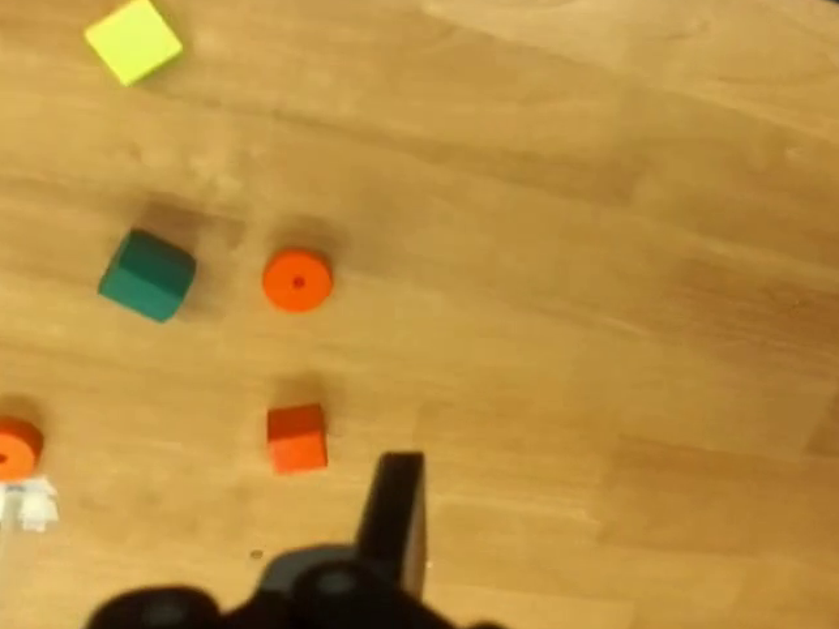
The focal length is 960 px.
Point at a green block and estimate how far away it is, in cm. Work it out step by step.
Pixel: (150, 269)
Edges: (114, 258), (186, 294)
Size in the image = sqrt((186 - 114)**2 + (294 - 258)**2) = 80 px
Physical size ~ 4.0 cm
Distance from the camera = focal length * physical size / size in the image = 960 * 4.0 / 80 = 48.0 cm
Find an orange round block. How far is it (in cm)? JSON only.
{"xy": [5, 445], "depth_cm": 55.2}
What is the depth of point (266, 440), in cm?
57.5
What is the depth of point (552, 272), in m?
0.587
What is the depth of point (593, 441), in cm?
66.3
